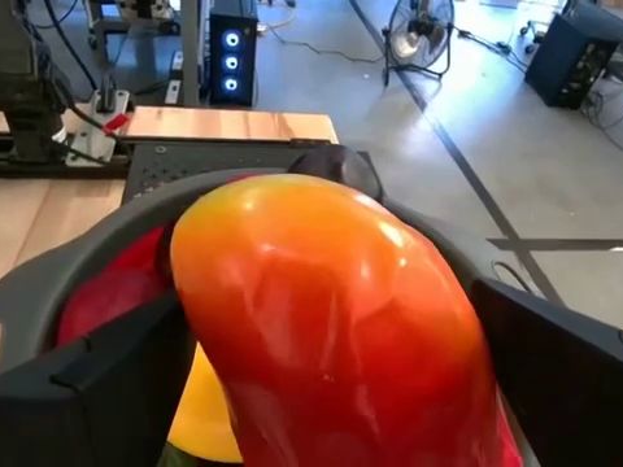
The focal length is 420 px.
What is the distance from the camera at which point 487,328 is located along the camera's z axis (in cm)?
10.0

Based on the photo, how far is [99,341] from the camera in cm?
7.1

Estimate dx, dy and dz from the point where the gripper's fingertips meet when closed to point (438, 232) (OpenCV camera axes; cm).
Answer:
(5.7, -1.8, 11.3)

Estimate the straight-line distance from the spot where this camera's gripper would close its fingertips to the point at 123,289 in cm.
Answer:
9.9

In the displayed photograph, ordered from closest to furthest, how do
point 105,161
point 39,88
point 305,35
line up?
point 39,88, point 105,161, point 305,35

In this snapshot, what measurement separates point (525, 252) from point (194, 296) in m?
1.996

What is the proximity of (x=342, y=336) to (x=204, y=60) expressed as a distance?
227.5cm

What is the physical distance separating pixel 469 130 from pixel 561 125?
0.743 m

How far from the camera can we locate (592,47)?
2.643 meters

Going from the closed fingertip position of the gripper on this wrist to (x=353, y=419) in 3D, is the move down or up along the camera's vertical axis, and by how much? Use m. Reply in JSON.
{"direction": "down", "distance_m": 0.017}

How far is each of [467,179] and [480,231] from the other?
15.11 inches

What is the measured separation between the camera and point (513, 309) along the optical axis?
3.56 inches

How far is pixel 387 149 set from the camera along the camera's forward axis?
7.419 ft

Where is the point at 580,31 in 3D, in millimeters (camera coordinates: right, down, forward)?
(1698, -1272, 2645)

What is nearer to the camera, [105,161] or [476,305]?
[476,305]

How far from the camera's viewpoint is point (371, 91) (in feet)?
8.951

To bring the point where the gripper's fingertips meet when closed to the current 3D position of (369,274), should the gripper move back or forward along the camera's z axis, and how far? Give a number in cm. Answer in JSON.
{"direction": "back", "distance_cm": 2.9}

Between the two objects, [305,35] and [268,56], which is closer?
[268,56]

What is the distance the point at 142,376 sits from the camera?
7.5 cm

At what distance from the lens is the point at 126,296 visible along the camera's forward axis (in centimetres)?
16.0

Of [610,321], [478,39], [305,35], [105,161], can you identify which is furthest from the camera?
[478,39]

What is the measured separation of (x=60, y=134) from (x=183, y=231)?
20.50 inches

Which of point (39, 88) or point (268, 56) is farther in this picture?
point (268, 56)

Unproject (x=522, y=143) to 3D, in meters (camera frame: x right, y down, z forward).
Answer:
(1.265, -0.541, 2.531)

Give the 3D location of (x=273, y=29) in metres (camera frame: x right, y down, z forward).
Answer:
(-0.298, -1.587, 3.251)

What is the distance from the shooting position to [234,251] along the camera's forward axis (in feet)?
0.261

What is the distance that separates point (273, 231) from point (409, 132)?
2.470 metres
